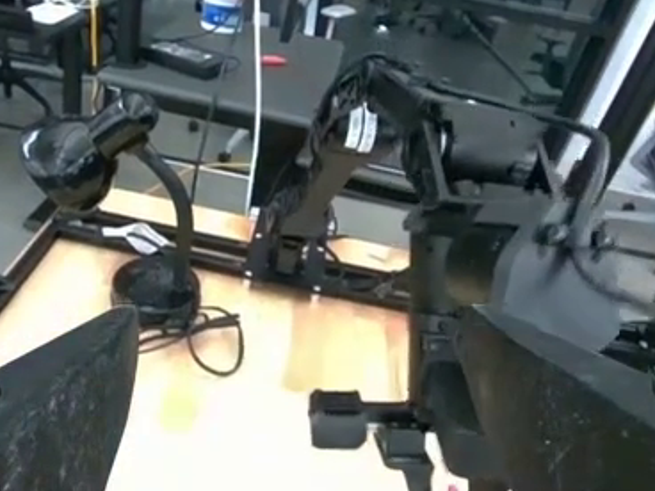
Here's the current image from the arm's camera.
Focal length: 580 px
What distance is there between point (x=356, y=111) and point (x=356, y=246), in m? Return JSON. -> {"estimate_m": 0.495}
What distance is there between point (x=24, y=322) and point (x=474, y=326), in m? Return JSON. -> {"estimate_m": 0.745}
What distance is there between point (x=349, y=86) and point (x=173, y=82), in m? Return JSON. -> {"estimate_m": 0.688}
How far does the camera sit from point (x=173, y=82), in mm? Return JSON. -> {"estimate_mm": 1125}
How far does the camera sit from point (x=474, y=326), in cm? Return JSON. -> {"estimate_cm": 10.7}
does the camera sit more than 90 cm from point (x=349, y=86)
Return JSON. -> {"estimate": false}
